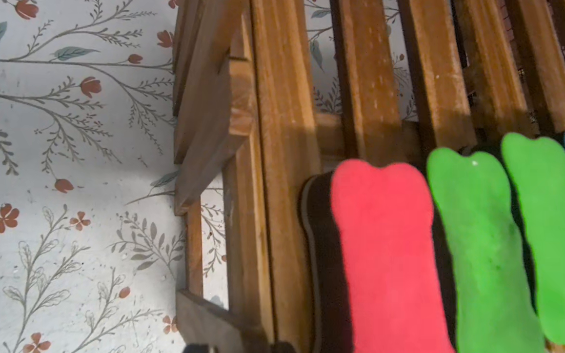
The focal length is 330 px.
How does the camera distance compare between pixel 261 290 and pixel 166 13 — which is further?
pixel 166 13

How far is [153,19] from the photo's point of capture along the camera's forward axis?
0.265 m

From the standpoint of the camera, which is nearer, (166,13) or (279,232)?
(279,232)

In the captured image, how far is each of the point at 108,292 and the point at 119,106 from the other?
129 mm

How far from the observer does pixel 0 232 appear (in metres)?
0.187

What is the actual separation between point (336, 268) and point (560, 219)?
0.095m

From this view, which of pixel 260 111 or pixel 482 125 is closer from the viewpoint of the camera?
pixel 260 111

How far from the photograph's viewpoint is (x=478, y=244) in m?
0.114

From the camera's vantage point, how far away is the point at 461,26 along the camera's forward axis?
0.593ft

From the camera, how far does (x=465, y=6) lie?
0.178 metres

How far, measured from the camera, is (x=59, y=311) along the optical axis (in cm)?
19.3

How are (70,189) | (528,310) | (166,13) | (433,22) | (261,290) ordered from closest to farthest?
1. (261,290)
2. (528,310)
3. (433,22)
4. (70,189)
5. (166,13)

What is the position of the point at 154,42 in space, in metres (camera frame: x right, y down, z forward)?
(-0.109, -0.106, 0.262)

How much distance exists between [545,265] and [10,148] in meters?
0.287

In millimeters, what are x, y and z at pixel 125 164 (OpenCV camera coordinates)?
(-118, -8, 230)

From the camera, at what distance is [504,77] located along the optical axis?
0.173 metres

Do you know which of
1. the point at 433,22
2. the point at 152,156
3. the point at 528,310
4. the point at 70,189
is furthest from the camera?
the point at 152,156

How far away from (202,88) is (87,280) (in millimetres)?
161

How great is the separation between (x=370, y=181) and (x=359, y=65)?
0.178ft

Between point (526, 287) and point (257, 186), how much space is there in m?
0.092

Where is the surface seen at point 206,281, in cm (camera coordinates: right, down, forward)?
(-5.8, 7.2, 23.7)

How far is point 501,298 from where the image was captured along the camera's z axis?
11.2cm

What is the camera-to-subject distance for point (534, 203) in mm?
131
